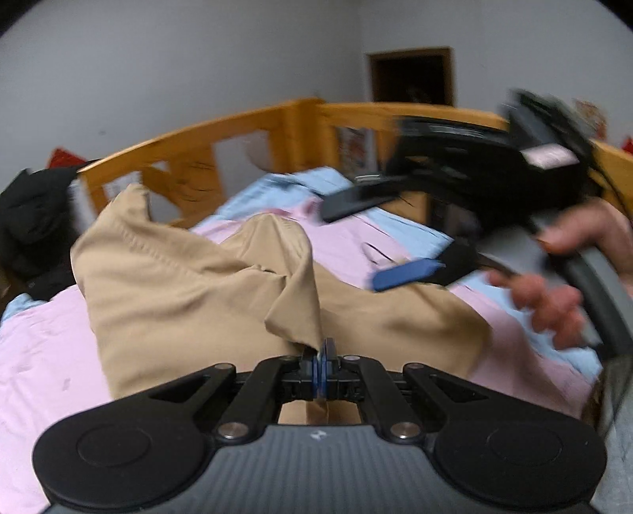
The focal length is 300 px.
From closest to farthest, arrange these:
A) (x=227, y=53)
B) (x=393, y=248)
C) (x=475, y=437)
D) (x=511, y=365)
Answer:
(x=475, y=437)
(x=511, y=365)
(x=393, y=248)
(x=227, y=53)

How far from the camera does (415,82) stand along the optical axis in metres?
2.35

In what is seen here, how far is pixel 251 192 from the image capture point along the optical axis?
0.70 m

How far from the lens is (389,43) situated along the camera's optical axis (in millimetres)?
2240

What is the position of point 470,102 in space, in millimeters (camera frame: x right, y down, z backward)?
(1355, -1562, -2084)

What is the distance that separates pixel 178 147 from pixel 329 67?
8.364 feet

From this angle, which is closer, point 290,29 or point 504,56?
point 504,56

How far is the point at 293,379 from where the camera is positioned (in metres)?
0.10

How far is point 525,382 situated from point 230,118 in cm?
73.6

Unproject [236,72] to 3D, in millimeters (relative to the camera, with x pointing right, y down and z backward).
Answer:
(-681, -1627, -1889)

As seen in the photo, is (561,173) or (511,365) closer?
(561,173)

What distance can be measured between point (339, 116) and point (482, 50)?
2.31 meters

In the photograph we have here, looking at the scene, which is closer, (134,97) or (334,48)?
(134,97)

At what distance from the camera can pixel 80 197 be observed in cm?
70.2

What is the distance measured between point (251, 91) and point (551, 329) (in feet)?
8.38

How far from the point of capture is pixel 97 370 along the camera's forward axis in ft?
1.01

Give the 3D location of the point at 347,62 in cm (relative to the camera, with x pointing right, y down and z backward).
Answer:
(27.0, -218.3, -244.9)

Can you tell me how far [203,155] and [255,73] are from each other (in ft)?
6.53

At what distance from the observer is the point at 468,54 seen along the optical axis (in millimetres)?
1794

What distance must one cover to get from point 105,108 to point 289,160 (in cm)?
177.7

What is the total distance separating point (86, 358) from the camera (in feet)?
1.07

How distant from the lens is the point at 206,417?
0.224ft

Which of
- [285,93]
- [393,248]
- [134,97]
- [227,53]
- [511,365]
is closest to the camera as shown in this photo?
[511,365]
